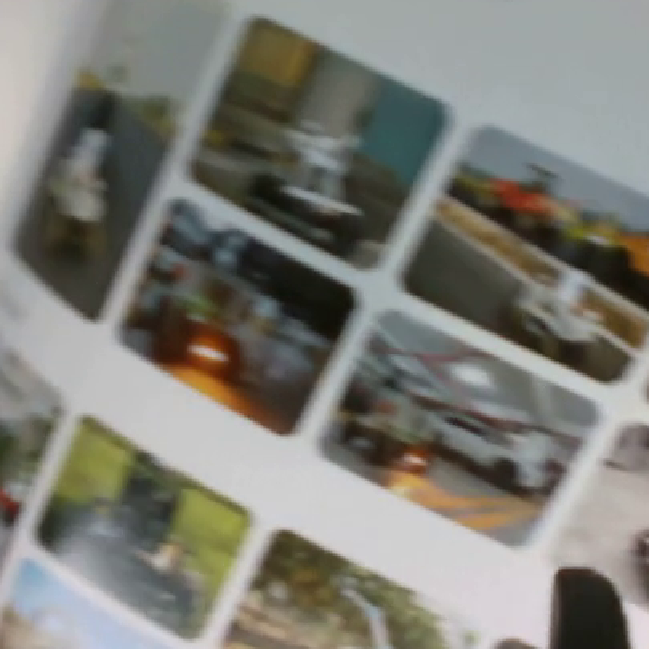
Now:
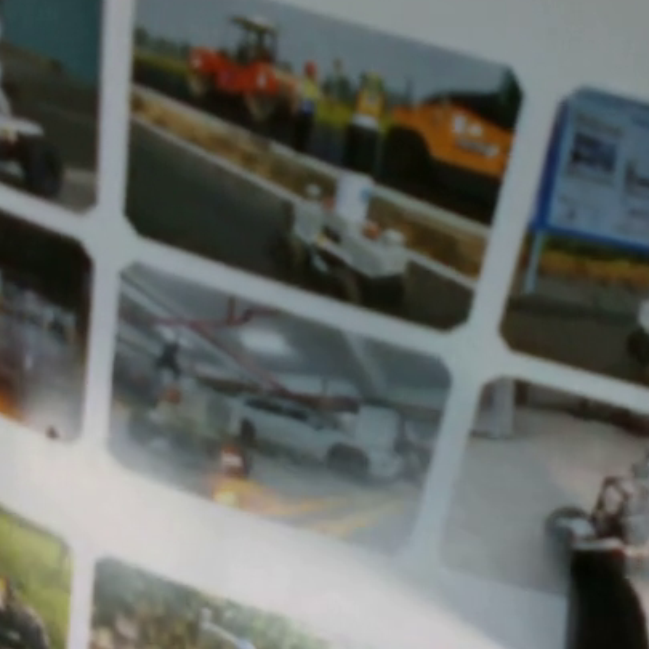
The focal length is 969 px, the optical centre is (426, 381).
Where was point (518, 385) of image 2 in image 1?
out of view
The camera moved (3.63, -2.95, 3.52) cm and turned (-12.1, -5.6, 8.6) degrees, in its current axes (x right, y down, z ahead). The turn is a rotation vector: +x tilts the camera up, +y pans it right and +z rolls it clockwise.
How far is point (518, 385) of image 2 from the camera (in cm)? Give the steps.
Same point in image 1: out of view, so can't triangulate
Depth by eye ~ 10.7 cm
